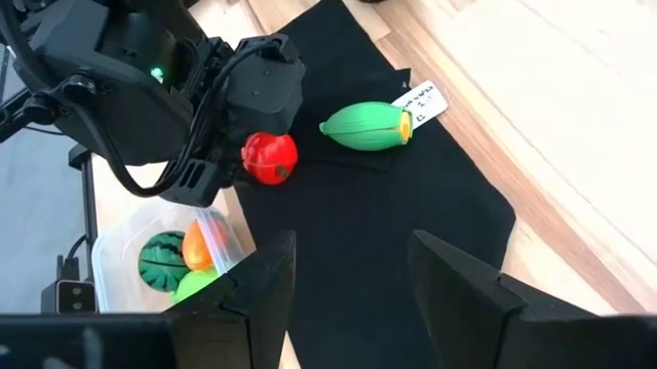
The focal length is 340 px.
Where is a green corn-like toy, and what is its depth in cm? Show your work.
Position in the image: (365, 125)
Edge pixels: (319, 126), (413, 126)
Span in the image = 413 - 319 = 94 px
Physical span: about 9.3 cm
Depth = focal length * physical span / span in the image = 340 * 9.3 / 94 = 33.6 cm
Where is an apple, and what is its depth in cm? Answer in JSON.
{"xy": [269, 157], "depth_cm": 33.9}
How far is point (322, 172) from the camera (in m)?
0.356
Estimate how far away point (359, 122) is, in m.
0.319
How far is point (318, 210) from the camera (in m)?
0.342
